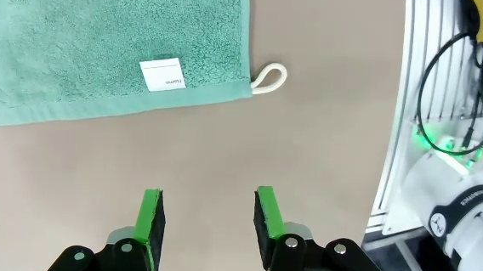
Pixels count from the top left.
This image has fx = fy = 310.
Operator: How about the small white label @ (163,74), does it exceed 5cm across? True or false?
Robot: False.
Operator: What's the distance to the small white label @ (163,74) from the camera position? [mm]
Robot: About 246mm.
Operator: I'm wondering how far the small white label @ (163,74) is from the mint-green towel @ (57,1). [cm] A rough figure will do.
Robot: About 11cm.
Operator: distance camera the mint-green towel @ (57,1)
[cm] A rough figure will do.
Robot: About 22cm.
